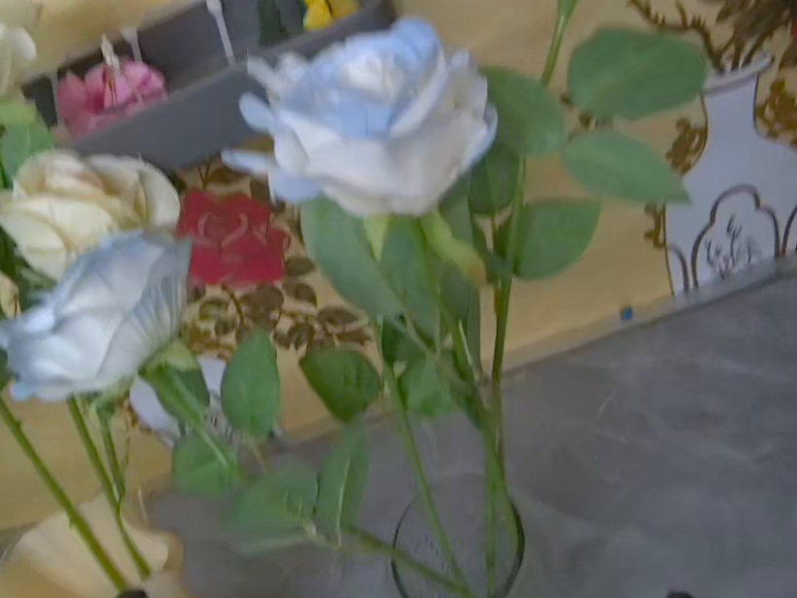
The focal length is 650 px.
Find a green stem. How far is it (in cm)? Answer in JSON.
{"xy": [131, 538], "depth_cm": 39.1}
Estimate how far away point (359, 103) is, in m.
0.202
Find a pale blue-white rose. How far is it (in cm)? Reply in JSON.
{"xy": [376, 118], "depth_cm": 19.8}
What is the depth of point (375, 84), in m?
0.205
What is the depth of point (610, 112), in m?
0.240
